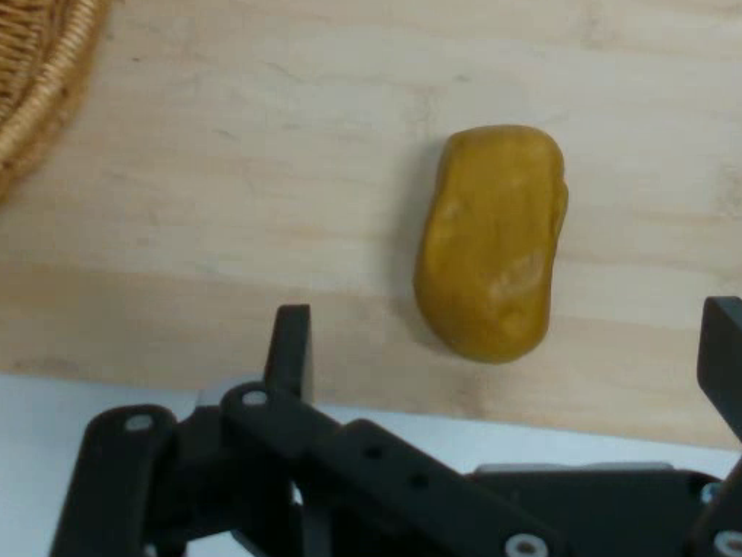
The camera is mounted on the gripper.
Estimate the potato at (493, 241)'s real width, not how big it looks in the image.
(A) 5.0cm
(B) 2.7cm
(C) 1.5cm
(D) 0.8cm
(A)
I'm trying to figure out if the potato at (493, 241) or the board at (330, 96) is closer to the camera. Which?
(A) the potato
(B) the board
(A)
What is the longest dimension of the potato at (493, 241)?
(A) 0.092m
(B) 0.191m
(A)
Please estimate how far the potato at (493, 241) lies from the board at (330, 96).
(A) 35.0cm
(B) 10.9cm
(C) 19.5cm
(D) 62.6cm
(B)
